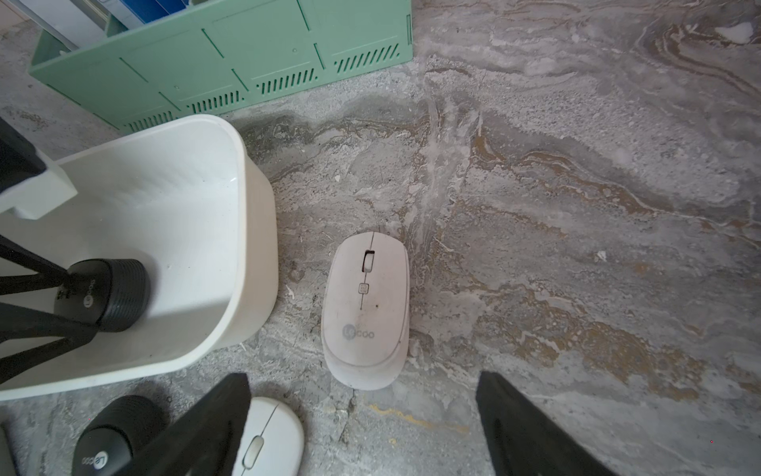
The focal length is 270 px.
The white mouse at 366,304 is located 3.1 inches from the end effector's fingertips.
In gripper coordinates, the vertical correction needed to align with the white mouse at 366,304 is 1.1 inches down.
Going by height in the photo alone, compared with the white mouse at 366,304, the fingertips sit lower.
